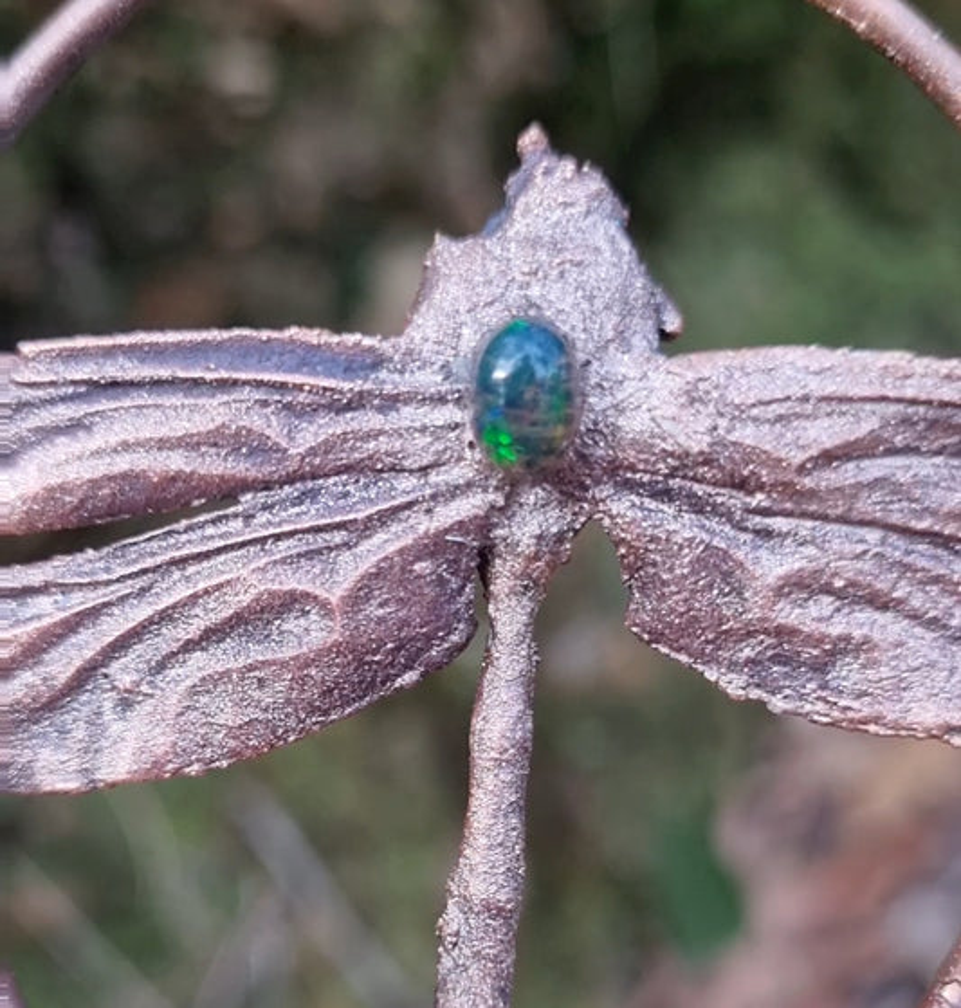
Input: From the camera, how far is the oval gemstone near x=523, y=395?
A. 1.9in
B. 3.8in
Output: B. 3.8in
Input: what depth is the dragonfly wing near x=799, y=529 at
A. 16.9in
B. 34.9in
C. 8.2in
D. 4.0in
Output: D. 4.0in
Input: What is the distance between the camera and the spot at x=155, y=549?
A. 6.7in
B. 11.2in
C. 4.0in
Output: C. 4.0in
